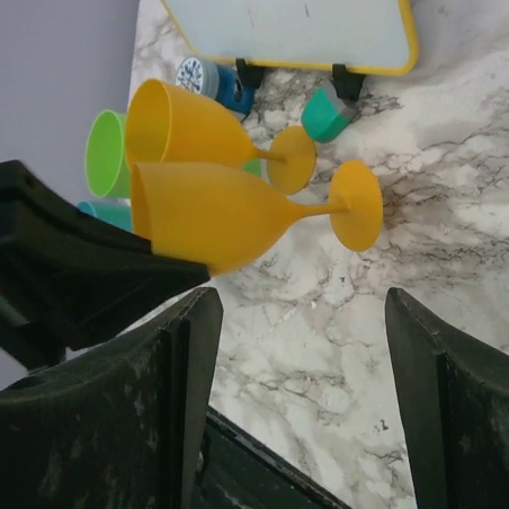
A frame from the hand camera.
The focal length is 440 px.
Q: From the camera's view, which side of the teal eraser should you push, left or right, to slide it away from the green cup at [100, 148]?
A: left
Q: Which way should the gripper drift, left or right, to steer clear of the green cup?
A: right
